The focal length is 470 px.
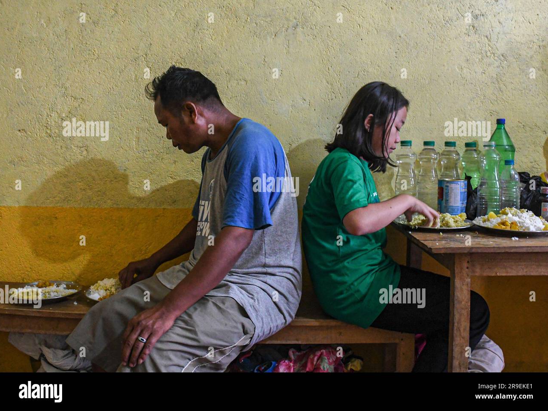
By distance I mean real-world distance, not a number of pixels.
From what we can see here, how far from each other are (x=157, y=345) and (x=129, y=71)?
4.76 feet

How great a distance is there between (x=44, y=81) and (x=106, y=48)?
367 mm

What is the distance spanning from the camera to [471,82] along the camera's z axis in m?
2.43

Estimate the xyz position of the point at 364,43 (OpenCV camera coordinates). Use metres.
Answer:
(0.46, -0.83, 2.39)

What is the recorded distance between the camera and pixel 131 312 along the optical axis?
1851 mm

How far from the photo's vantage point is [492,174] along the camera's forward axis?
233cm

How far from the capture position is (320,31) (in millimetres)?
2374

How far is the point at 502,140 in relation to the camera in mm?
2374

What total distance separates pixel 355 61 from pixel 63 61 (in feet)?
4.94

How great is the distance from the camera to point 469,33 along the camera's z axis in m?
2.41

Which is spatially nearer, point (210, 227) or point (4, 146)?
point (210, 227)

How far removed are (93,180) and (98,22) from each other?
808 millimetres

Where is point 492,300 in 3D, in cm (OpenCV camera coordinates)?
(118, 51, 251)

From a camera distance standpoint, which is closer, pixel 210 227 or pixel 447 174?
pixel 210 227

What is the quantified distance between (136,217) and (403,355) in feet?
4.85

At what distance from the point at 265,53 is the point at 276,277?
119 cm

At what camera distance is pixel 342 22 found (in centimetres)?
238

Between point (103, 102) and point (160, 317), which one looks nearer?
point (160, 317)

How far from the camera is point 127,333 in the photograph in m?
1.63

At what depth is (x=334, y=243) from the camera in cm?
192

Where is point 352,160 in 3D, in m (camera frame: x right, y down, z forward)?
(0.31, -0.18, 1.86)
